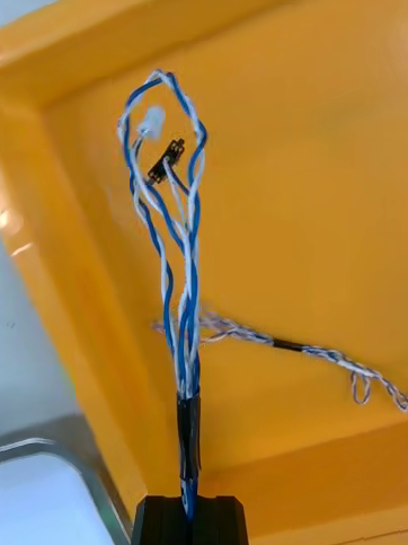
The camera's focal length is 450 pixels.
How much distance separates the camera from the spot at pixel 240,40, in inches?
Roughly 9.9 in.

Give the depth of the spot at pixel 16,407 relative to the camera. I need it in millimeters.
Roughly 316 mm.

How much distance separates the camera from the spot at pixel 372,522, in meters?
Roughly 0.240 m.

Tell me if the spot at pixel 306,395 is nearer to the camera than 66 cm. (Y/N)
Y.

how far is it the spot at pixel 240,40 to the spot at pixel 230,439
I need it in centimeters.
Roughly 25.1 cm.

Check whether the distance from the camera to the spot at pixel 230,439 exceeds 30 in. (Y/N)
N.

